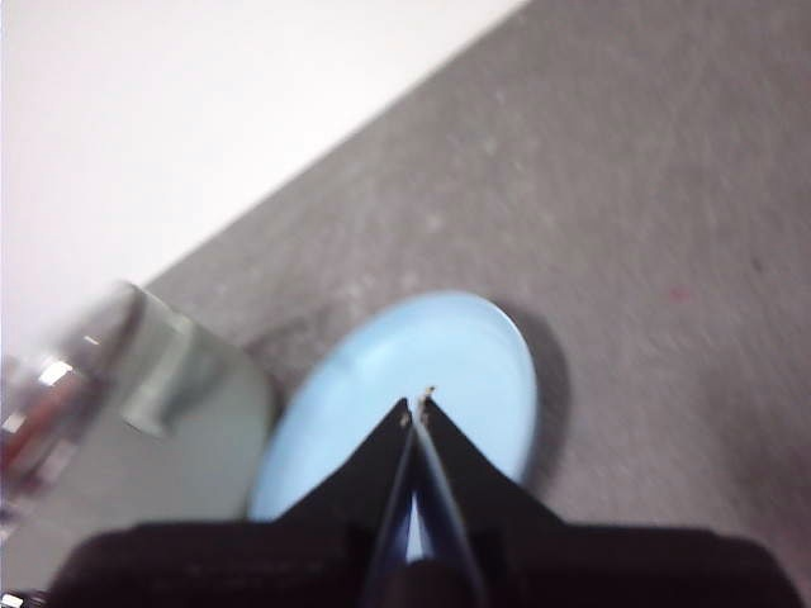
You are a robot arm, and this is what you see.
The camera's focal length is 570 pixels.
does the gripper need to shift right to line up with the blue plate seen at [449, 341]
yes
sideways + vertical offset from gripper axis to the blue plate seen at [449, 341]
right 2.2 centimeters; down 8.5 centimeters
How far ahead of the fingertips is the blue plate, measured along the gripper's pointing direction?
roughly 22.0 centimeters
